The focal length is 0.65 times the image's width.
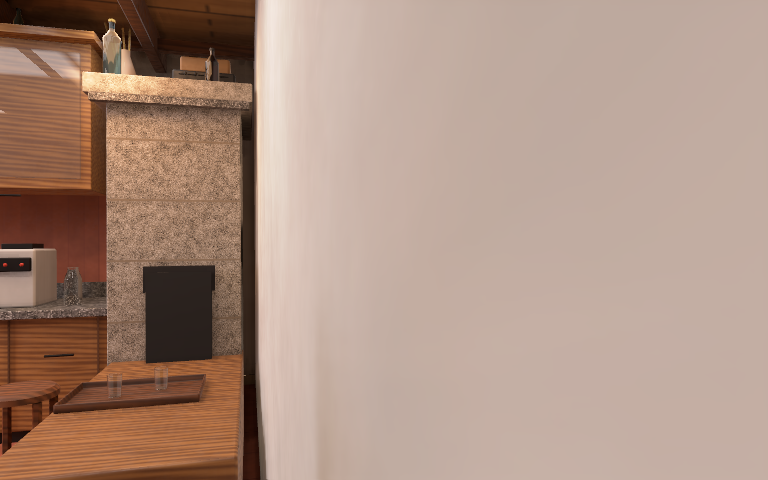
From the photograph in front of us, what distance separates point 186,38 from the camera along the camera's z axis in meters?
4.451

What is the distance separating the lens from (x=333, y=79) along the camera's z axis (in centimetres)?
36.2

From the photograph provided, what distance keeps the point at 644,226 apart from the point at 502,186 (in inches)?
1.83

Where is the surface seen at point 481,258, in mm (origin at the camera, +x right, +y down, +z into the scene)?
(26, 5, 133)

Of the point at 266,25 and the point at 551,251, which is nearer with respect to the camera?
the point at 551,251

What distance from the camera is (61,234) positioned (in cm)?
435.0

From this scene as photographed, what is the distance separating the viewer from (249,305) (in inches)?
194.24

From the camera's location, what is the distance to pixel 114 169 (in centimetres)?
327.7

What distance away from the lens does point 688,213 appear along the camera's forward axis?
7.1 cm

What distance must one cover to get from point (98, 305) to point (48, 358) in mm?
463

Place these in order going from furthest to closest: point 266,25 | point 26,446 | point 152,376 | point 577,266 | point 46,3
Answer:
1. point 46,3
2. point 152,376
3. point 26,446
4. point 266,25
5. point 577,266

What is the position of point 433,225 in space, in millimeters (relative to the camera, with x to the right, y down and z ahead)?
(17, -5, 168)

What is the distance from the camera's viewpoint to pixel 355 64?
0.288 meters

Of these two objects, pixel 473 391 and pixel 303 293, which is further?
pixel 303 293

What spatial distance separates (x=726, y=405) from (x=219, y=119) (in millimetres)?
3682

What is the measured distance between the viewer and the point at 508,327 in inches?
4.71

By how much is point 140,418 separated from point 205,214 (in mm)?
1563

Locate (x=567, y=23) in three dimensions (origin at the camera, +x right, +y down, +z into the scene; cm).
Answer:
(3.5, -4.2, 9.7)

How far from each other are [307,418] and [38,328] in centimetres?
379.3

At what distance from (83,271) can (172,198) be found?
1.678m

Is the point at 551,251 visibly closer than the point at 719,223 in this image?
No

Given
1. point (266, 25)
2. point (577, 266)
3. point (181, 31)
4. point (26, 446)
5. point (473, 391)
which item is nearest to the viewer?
point (577, 266)

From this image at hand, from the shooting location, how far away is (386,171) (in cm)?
22.5
